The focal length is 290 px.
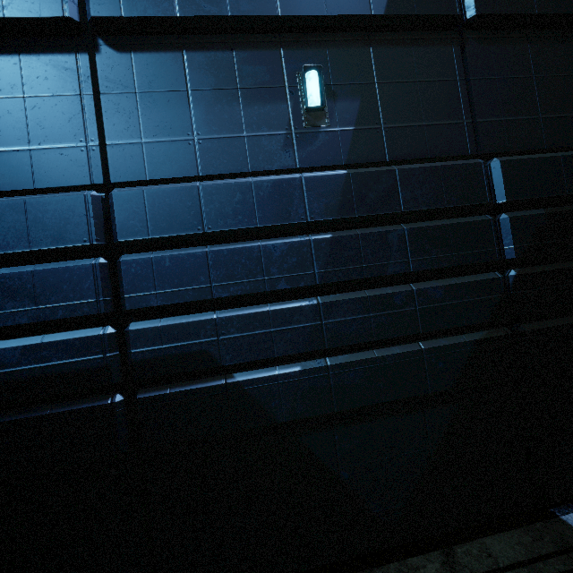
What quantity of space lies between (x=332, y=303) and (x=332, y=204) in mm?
1483

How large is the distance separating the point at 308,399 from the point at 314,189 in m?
3.10

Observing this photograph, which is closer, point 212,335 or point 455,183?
point 212,335

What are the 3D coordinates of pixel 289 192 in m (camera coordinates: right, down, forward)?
(0.05, -1.40, 4.25)

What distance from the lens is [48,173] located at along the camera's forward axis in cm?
404

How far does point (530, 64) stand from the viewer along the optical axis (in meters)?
5.14

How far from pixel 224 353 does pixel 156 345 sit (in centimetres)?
92

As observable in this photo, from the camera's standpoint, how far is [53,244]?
12.5ft

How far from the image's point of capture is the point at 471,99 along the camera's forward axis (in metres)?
5.00

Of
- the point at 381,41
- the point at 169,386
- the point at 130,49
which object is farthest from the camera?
the point at 381,41

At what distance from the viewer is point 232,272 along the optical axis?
4.08 m

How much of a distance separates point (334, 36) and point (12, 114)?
16.3ft

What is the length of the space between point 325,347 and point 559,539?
176 inches

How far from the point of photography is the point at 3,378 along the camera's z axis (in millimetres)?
3654

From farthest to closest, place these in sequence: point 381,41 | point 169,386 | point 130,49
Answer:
point 381,41, point 130,49, point 169,386

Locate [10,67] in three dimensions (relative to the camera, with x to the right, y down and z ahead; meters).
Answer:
(-3.89, -3.09, 4.04)

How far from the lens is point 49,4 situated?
3943 millimetres

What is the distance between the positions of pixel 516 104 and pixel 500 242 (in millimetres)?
2528

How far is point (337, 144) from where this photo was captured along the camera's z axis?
460 centimetres

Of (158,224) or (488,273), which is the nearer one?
(158,224)

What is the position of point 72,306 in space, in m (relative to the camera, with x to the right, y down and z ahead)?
(-2.84, 0.27, 3.80)

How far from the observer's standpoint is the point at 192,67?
437 centimetres

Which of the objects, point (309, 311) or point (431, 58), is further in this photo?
point (431, 58)
